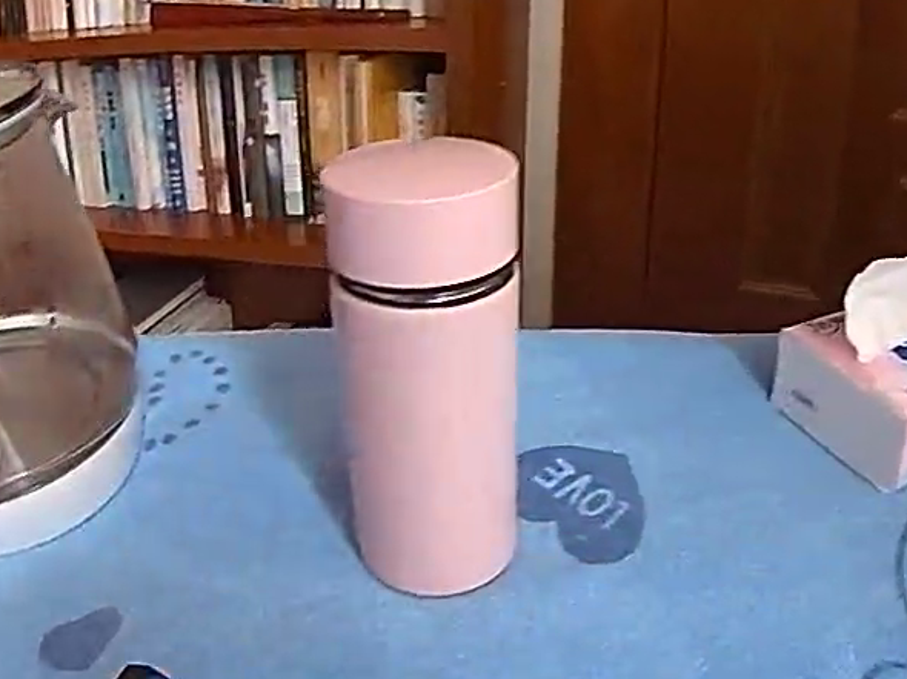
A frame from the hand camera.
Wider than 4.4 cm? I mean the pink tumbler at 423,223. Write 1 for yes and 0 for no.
1

